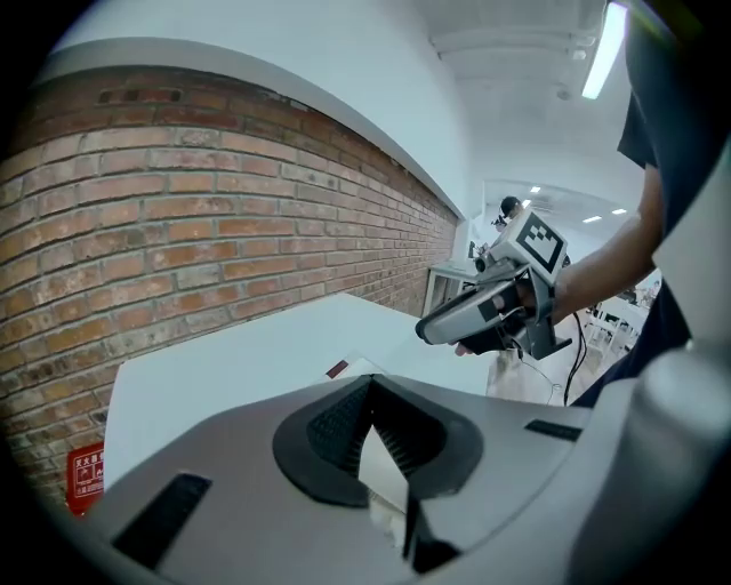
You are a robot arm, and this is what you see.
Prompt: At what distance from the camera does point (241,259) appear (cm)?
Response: ~41.2 cm

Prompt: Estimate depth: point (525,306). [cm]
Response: ~14.5 cm

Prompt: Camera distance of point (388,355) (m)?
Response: ~0.397 m

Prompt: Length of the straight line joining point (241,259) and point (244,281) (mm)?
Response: ~63 mm

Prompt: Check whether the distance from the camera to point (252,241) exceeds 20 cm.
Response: yes

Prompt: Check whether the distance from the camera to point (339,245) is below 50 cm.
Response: no

